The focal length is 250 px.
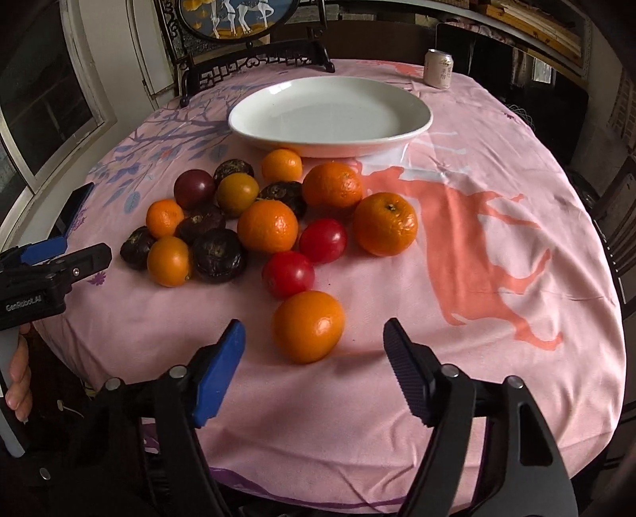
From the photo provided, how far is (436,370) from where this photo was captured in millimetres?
72

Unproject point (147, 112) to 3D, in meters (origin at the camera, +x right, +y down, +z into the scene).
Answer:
(-1.025, -0.903, 1.033)

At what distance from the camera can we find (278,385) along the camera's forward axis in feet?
0.386

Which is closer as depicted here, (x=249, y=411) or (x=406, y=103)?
(x=249, y=411)

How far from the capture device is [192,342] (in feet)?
0.456

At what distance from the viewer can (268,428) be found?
102 mm

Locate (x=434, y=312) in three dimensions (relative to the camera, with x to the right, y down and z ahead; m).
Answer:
(0.076, 0.033, 0.139)

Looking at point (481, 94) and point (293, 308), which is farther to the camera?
point (481, 94)

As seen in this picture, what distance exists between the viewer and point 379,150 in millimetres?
209

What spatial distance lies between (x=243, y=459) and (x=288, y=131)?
314 mm

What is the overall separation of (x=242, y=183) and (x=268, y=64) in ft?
2.004

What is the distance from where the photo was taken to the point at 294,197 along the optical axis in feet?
0.598

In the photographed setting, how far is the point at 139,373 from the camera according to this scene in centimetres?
12.3

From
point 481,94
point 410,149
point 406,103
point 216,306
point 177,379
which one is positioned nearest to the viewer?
point 177,379

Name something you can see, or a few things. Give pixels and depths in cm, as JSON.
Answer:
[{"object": "empty white oval plate", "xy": [329, 114], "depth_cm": 28.9}, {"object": "drink can", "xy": [439, 69], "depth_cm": 35.1}]

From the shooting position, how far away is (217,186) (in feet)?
0.673

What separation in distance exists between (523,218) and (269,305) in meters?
0.232
